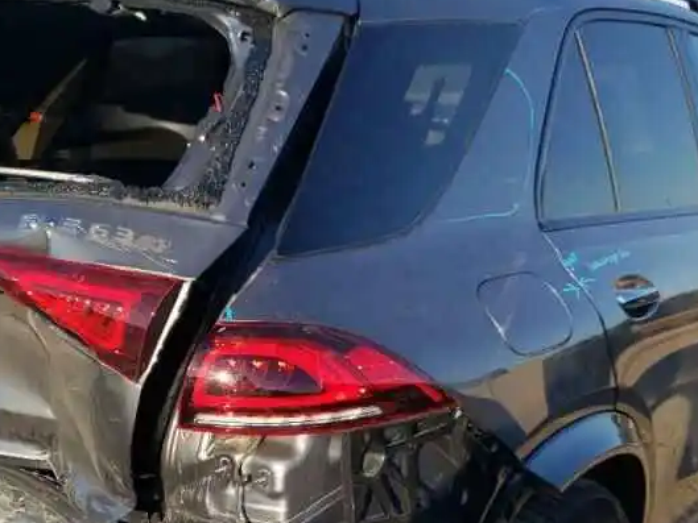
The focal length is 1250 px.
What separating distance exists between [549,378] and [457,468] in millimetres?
395

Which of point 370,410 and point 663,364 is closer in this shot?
point 370,410

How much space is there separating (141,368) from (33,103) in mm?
1512

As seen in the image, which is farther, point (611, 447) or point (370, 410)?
point (611, 447)

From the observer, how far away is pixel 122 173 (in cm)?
282

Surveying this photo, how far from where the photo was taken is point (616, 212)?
10.3ft

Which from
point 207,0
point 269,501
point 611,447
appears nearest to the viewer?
point 269,501

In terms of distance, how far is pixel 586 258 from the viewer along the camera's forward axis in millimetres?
2841

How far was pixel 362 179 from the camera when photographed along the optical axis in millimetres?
2281

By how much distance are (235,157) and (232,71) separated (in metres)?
0.21

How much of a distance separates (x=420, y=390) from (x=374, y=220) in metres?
0.33

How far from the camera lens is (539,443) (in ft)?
8.26

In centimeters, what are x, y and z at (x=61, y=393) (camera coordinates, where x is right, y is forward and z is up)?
(-48, 206, -22)

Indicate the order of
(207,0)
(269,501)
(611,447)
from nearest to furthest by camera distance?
(269,501)
(207,0)
(611,447)

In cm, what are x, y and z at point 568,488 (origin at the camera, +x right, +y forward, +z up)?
(46, 264, -48)

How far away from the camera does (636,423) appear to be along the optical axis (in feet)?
9.81

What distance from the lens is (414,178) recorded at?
2411 mm

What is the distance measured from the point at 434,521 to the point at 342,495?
264 millimetres

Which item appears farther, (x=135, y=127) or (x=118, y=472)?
(x=135, y=127)

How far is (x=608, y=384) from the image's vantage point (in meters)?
2.81

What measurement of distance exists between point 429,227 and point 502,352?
10.8 inches

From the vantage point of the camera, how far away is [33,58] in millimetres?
3179

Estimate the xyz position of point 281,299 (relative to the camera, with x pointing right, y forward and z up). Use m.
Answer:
(-0.11, 2.02, -0.06)
